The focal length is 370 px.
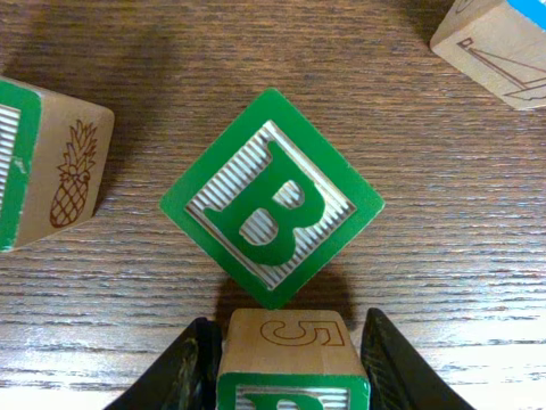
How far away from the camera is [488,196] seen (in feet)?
0.322

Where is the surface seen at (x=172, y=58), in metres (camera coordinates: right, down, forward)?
(-0.025, -0.037, 0.093)

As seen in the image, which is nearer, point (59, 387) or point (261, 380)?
point (261, 380)

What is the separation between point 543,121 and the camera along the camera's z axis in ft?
0.313

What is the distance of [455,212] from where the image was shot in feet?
0.324

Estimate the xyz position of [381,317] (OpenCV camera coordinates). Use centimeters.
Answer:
(2.7, 2.8, 9.1)

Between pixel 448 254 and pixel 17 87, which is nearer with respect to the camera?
pixel 17 87

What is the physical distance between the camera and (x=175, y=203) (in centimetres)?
6.7

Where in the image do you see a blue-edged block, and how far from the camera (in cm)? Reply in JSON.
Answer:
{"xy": [539, 46], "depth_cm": 6.6}

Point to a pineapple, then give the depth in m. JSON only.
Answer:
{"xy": [73, 180], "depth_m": 0.082}

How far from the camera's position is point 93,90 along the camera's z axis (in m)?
0.094

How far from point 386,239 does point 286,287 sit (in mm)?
42

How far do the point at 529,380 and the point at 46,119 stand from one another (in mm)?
140

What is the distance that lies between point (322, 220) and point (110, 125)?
60mm

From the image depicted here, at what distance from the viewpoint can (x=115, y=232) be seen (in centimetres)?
9.9

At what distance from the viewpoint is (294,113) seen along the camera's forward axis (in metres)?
0.065

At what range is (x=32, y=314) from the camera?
103mm

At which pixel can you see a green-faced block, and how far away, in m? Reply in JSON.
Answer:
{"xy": [283, 370], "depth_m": 0.074}

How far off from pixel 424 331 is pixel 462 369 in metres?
0.017
